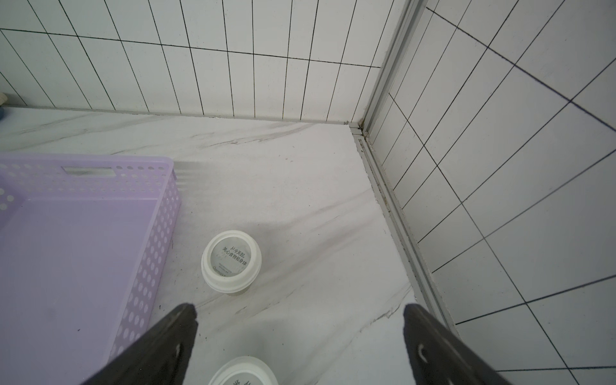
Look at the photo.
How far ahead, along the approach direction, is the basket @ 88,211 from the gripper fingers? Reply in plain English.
The approach depth from the fingertips to the basket @ 88,211 is about 23.3 cm.

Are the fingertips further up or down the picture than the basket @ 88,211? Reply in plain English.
The fingertips are further down in the picture.

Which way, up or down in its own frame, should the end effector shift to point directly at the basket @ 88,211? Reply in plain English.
In the tool frame, pointing straight at the basket @ 88,211 requires the gripper to move down.

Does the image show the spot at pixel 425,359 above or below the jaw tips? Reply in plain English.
In the image, the spot at pixel 425,359 is below the jaw tips.

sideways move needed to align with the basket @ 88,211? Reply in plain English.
Measured left/right from the fingertips, the basket @ 88,211 sits 34.5 cm to the left.

